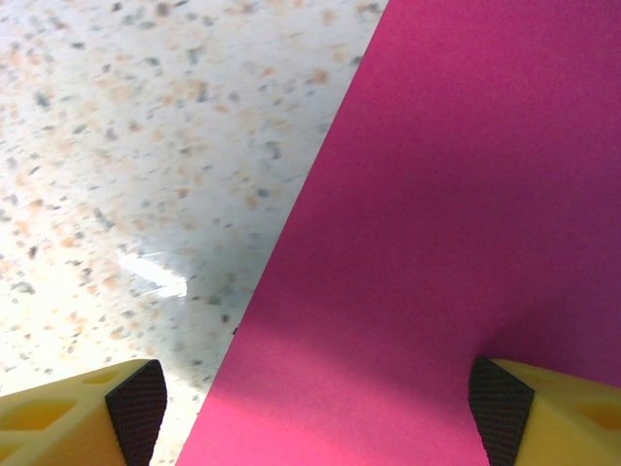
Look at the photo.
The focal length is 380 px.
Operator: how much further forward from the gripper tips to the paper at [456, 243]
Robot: Approximately 0.4 in.
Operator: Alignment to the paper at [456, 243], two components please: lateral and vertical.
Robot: 1.2 in right and 1.3 in up, then it's aligned.
